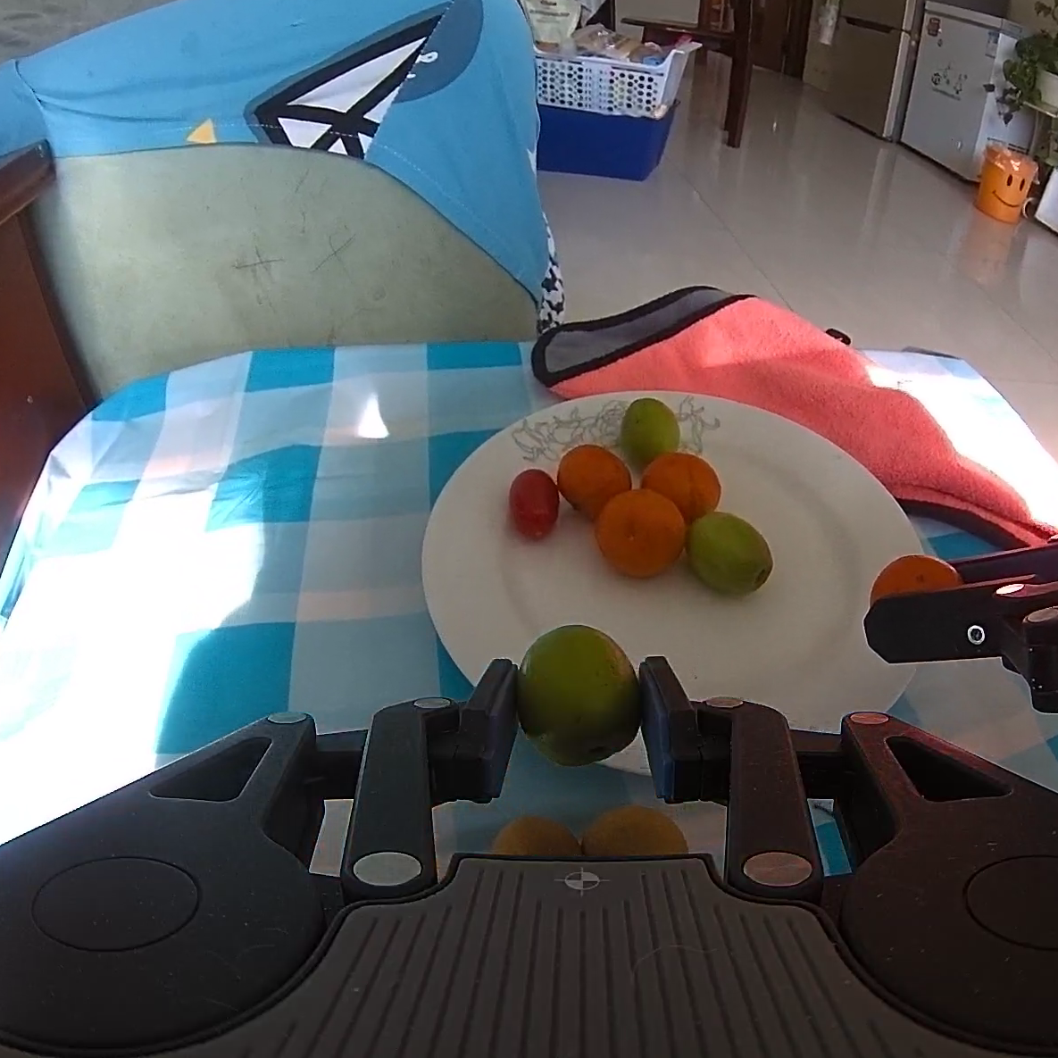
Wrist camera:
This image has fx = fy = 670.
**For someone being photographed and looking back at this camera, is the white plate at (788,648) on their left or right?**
left

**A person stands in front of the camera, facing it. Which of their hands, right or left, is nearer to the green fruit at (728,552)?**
left

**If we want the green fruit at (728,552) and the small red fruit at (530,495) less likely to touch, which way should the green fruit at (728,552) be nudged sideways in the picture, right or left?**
right

